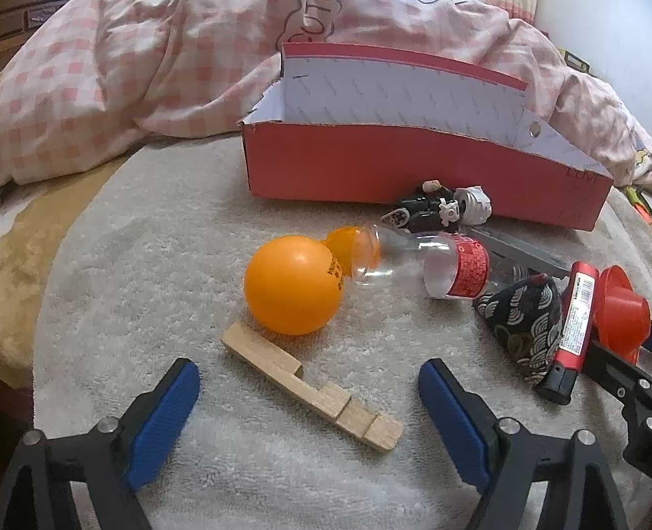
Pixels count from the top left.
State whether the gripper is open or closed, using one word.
Open
Depth ordering question: pixel (452,216) in front of pixel (463,442) relative to the camera?
No.
How far away does the wooden block at pixel (309,392) sit from the point where this was shot? [mm] Leave out the unit.
99
Which is closest to the camera between the towel at pixel (152,267) and pixel (75,122)?
towel at pixel (152,267)
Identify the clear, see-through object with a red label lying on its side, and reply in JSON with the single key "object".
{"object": "plastic bottle"}
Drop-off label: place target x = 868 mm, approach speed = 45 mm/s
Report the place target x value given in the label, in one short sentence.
The place target x is 868 mm.
what is distance of pixel (547,145) to the camera
[mm] Leave out the unit.
243
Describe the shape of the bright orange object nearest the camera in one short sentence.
It is round, like a ball.
